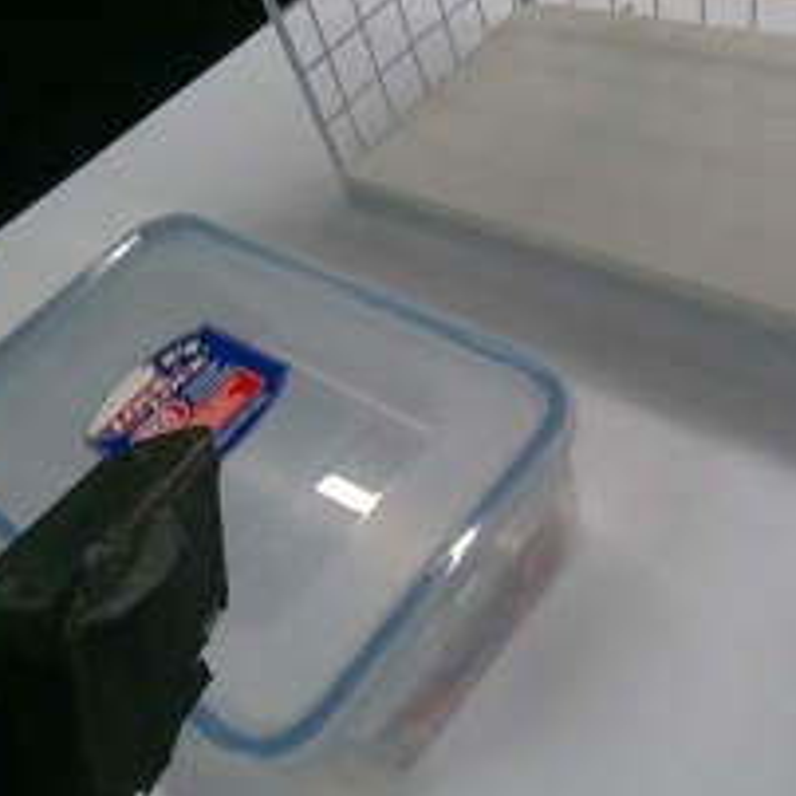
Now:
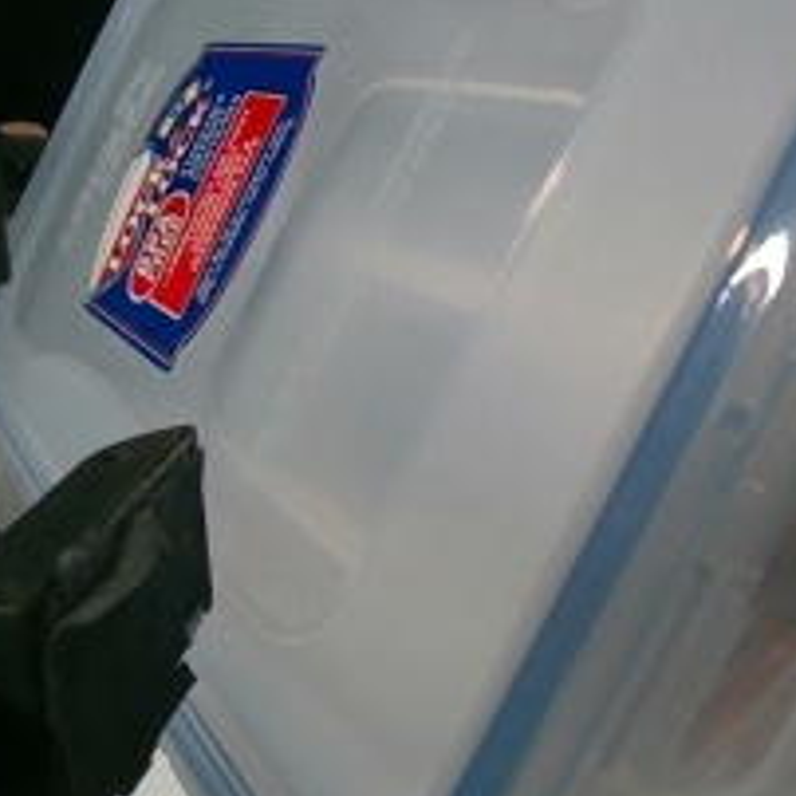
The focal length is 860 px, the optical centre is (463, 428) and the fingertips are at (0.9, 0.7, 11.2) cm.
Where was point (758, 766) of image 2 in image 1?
[410, 768]
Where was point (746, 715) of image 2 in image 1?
[415, 729]
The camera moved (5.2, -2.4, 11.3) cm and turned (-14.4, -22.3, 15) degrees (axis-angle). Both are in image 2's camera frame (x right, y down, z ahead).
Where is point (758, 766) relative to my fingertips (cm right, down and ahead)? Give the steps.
In image 1: (410, 768)
Lens distortion: small
With the camera's turn undone = (410, 768) rotated by (14.4, 22.3, -15) degrees = (810, 508)
Shift in y = 508 - 766 = -258 px
Pixels from centre = 508 - 428 = 80 px
Depth = (focal length * move down - pixels from centre * move ahead) / shift = (860 * (-2.4) - 80 * 11.3) / (-258) = (-2064 - 904) / (-258) = -2968 / (-258) = 11.5 cm
Right of the camera = (x - centre x) * depth / focal length = (758 - 463) * 11.5 / 860 = 3.9 cm
Down from the camera = (y - centre y) * depth / focal length = (766 - 428) * 11.5 / 860 = 4.5 cm
From the fingertips = (right, down, depth) - fingertips = (3.9, 4.5, 11.5) - (0.9, 0.7, 11.2) = (3.0, 3.8, 0.3) cm
Between the fingers? no
